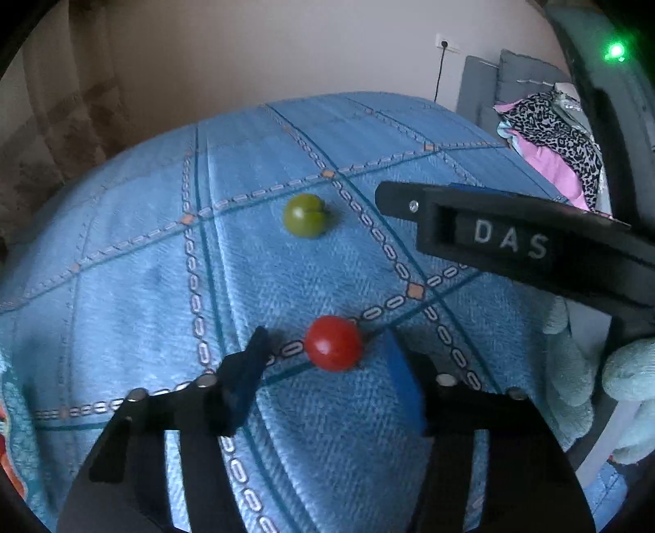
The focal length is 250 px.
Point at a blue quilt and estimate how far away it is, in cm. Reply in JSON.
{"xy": [151, 271], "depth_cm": 15.4}
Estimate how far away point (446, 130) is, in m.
0.32
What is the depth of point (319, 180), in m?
0.22
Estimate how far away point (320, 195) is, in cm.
20.7
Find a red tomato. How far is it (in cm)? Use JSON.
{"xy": [333, 341], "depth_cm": 10.9}
